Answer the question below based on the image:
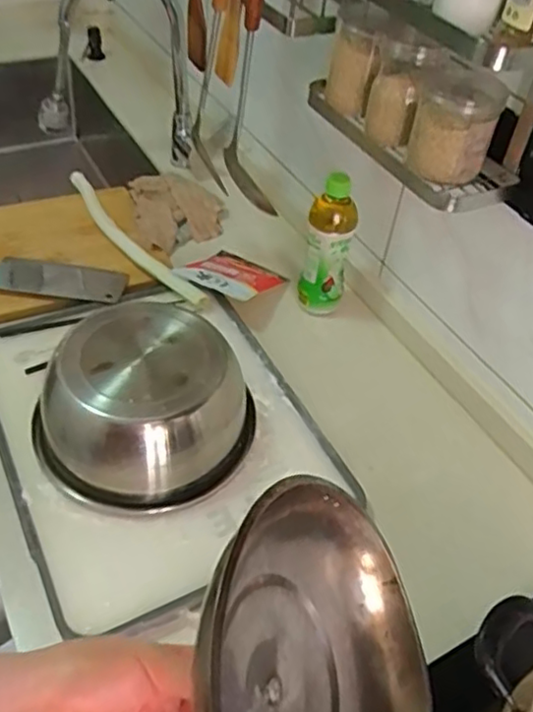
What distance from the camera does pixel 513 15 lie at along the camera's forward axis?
1.803 feet

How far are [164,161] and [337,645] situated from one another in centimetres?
98.2

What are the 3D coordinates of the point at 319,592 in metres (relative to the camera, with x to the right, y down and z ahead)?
(0.034, 0.153, 0.428)

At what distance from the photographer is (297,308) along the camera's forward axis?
97.8cm

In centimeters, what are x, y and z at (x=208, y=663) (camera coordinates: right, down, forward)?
(-2.4, 13.0, 28.0)

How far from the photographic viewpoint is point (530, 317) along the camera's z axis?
0.74 metres

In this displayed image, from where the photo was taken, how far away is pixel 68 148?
1.63 metres

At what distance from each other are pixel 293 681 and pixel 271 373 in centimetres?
48.9

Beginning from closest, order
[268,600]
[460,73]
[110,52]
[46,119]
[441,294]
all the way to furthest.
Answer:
[268,600]
[460,73]
[441,294]
[46,119]
[110,52]

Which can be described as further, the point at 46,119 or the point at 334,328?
the point at 46,119

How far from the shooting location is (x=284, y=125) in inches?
41.78

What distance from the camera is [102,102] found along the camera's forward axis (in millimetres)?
1512

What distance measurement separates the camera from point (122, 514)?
0.69 metres

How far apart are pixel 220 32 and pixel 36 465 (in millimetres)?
548

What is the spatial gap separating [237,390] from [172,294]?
0.26 meters

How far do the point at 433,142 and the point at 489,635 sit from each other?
45.2 cm

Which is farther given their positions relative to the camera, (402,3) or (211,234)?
(211,234)

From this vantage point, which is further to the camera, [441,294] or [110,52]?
[110,52]

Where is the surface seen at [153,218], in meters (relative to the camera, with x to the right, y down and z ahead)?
(-0.178, -0.217, 1.038)

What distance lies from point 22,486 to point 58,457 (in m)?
0.05

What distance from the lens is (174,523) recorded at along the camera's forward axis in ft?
2.24

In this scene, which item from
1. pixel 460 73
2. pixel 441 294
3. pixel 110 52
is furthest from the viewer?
pixel 110 52

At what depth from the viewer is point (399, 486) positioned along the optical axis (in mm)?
931
